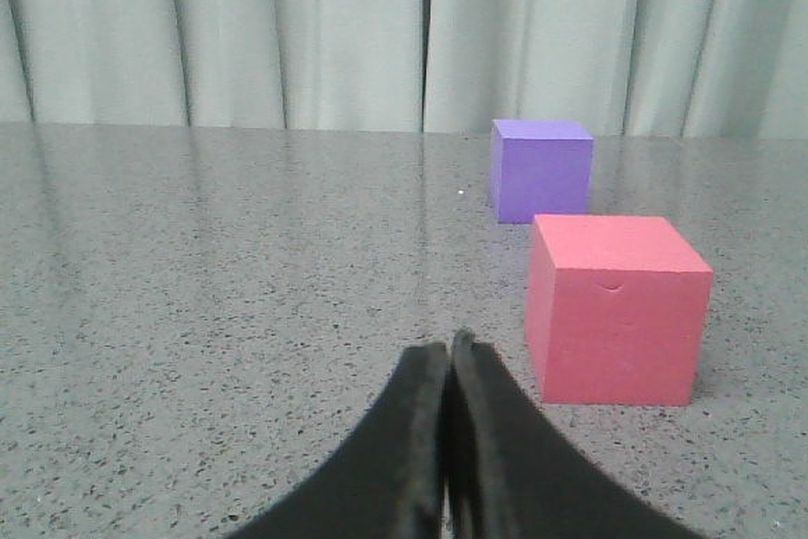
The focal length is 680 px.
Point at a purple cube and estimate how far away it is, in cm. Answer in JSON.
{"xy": [539, 174], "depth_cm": 45.3}
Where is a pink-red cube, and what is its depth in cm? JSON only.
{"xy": [617, 300], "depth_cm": 25.6}
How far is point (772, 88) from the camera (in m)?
0.723
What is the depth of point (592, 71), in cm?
69.1
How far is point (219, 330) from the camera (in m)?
0.321
